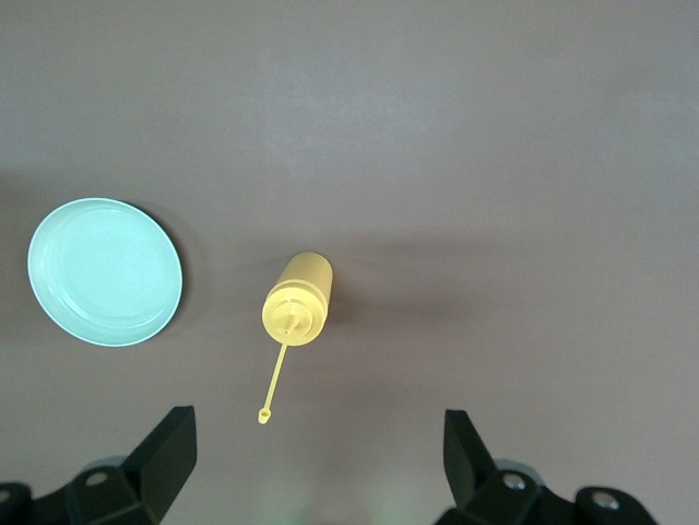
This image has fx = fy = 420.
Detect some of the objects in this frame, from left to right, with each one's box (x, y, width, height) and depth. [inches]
1. light blue plate: [28, 198, 154, 149], 22.1 in
2. yellow squeeze bottle: [258, 252, 75, 172], 15.9 in

